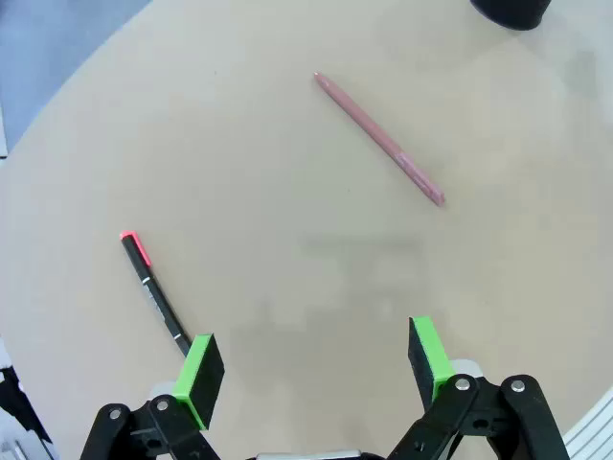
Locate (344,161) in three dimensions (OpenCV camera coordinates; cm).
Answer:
(2.6, -5.6, 25.8)

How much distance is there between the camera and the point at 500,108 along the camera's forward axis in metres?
0.242

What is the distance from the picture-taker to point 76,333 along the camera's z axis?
0.282 m

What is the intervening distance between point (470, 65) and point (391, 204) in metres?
0.144

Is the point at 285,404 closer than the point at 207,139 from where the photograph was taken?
Yes

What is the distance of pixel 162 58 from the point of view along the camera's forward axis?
0.297m

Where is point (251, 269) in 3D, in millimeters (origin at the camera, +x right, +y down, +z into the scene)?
(-44, 26, 260)

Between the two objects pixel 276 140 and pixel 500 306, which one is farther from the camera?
pixel 276 140

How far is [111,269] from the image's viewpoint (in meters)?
0.281

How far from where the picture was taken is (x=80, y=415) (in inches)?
10.81

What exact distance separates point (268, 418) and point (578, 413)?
0.268m

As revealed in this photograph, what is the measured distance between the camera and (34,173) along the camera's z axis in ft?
1.029

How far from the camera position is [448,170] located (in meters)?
0.245

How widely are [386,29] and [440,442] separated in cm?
30.4

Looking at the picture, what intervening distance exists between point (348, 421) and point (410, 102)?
25.2 centimetres

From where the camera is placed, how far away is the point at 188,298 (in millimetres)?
266

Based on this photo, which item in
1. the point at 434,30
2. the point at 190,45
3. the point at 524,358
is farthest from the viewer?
the point at 190,45

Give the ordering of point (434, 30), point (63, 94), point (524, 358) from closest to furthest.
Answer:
1. point (524, 358)
2. point (434, 30)
3. point (63, 94)

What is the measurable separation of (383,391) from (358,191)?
150mm

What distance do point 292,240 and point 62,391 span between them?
0.996ft

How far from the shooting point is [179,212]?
27.5 centimetres

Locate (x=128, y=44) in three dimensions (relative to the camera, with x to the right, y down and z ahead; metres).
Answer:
(-0.201, -0.213, 0.308)
